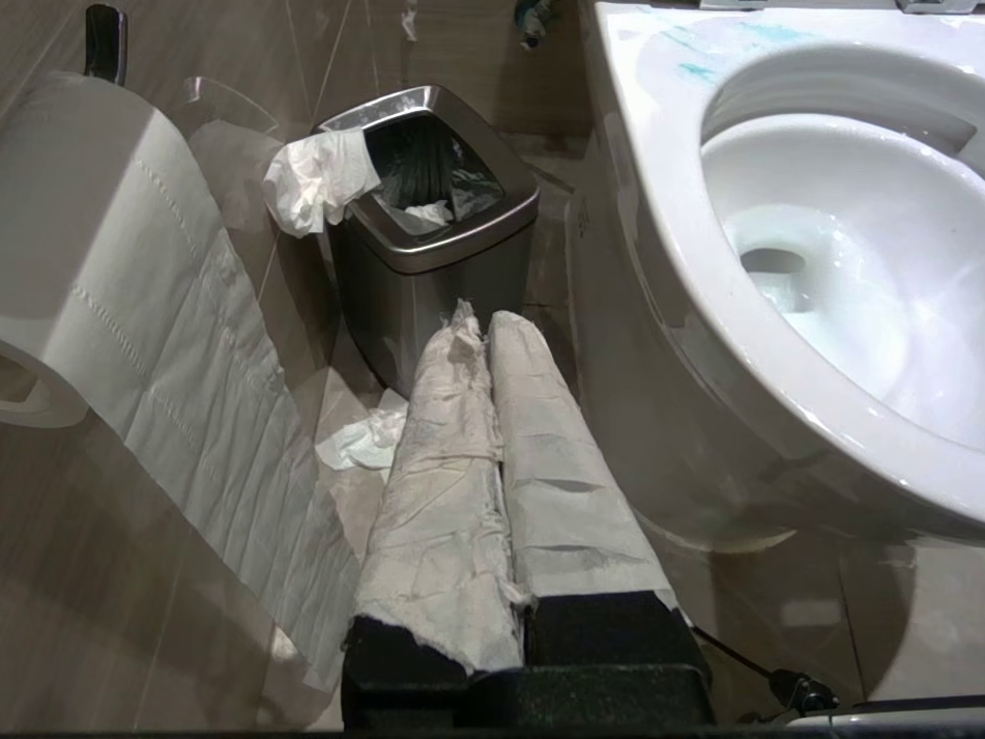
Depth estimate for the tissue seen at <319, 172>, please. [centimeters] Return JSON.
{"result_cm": 67.3}

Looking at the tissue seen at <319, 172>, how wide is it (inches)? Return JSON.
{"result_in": 4.2}

